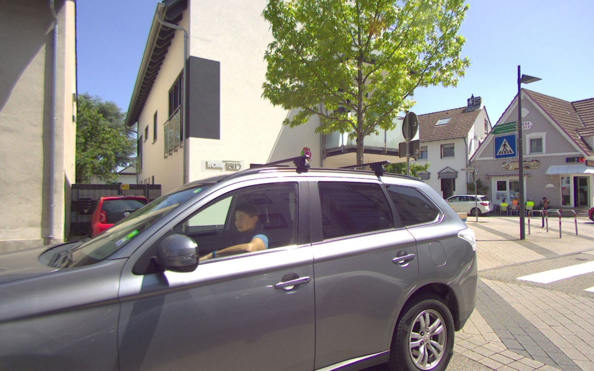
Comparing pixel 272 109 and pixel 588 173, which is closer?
pixel 272 109

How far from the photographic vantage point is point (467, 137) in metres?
28.3

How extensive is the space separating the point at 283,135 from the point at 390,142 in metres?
3.72

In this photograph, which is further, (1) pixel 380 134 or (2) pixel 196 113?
(1) pixel 380 134

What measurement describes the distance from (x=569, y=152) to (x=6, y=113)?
3045cm

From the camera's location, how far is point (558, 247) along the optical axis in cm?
867

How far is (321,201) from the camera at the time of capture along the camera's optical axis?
2628 mm

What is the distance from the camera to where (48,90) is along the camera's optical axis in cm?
776

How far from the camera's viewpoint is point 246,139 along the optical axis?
10.3 metres

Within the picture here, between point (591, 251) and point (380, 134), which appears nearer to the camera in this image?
point (591, 251)

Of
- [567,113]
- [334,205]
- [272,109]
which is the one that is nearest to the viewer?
[334,205]

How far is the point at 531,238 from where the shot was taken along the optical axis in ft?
33.6

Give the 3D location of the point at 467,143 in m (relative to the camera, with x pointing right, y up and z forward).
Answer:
(14.68, 3.45, 28.22)

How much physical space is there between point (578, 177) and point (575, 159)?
7.30 meters

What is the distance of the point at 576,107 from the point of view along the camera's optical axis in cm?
2780

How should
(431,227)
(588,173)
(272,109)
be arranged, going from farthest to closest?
(588,173)
(272,109)
(431,227)

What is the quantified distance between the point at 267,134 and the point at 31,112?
6.08m

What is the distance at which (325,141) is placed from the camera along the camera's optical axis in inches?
453

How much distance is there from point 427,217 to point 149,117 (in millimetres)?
17430

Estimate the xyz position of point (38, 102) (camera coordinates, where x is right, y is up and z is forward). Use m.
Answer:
(-6.10, 1.89, 7.69)

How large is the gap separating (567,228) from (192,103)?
14.5 m

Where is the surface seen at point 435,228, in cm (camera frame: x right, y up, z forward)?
(123, -37, 292)

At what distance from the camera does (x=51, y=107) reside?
7744 millimetres
